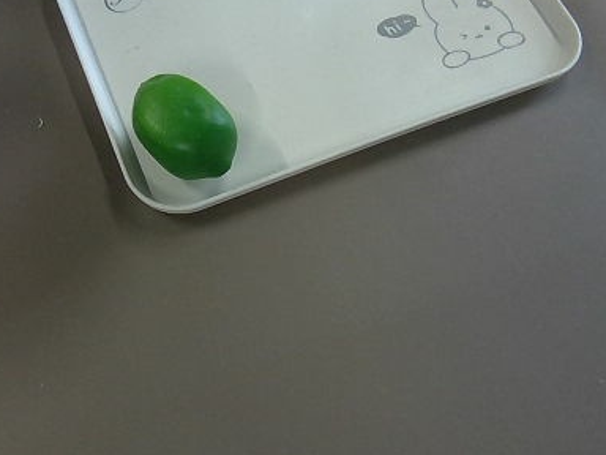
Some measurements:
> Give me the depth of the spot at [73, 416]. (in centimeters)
~36.7 cm.
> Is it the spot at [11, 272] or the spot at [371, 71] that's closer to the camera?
The spot at [11, 272].
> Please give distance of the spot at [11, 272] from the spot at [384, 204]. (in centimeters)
~21.3 cm.
